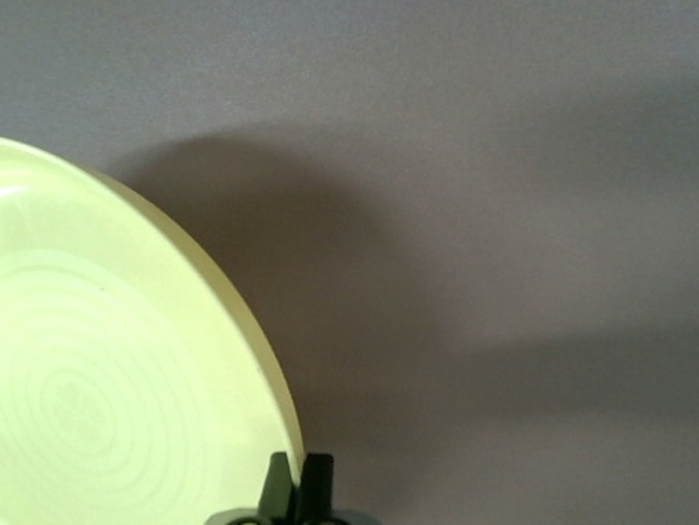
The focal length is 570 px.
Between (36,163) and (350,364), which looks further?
(350,364)

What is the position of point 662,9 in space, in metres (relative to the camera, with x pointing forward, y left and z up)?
(0.175, -0.094, 0.076)

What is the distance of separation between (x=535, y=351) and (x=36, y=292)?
0.172 metres

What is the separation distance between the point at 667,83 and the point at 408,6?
85mm

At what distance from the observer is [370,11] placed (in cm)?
19.2

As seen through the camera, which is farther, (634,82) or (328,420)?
(328,420)

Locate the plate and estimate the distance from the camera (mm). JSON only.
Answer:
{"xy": [58, 370], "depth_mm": 184}

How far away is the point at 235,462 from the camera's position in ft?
0.568

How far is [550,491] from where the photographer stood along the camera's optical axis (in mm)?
225

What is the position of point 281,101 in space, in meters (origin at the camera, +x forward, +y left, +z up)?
(0.206, 0.024, 0.058)

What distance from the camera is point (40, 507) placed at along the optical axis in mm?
205

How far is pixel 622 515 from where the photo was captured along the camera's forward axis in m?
0.221

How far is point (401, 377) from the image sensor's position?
22.5 cm

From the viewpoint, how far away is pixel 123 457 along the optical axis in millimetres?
188

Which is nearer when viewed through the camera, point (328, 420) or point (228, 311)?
point (228, 311)

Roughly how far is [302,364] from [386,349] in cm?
3.6

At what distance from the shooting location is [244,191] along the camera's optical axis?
0.716ft

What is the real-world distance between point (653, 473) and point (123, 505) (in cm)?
19.5
